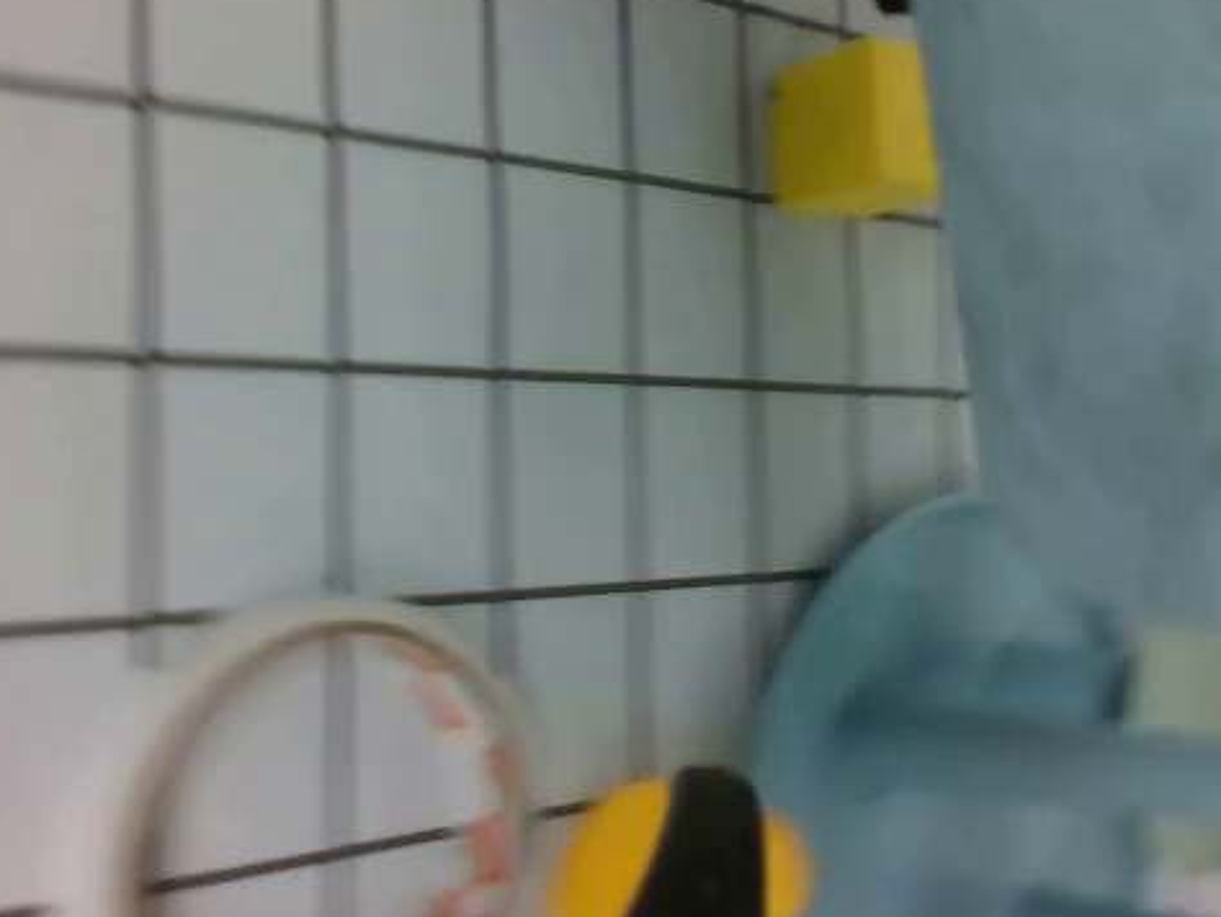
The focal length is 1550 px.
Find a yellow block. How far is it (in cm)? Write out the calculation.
Position in the image: (853, 153)
Edge pixels: (846, 46), (858, 215)
Apparent span = √((858 − 846)² + (215 − 46)²) = 169 px
Real span ≈ 4.1 cm
Distance = focal length × real span / apparent span = 1550 × 4.1 / 169 = 37.6 cm
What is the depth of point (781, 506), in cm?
37.5
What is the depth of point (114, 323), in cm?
27.2
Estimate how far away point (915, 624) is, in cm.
39.9
